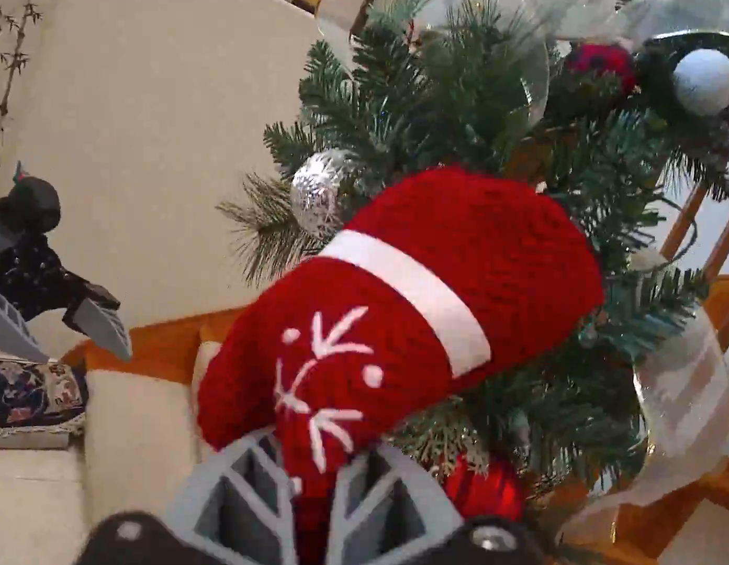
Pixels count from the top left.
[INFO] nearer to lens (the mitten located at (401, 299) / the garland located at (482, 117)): the mitten
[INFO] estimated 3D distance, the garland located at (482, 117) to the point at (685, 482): 26.4cm
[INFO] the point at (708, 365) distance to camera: 30.1cm
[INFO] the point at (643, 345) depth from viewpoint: 29.6cm
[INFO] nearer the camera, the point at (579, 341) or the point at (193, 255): the point at (579, 341)
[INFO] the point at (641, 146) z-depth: 28.3cm
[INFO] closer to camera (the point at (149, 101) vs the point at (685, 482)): the point at (685, 482)
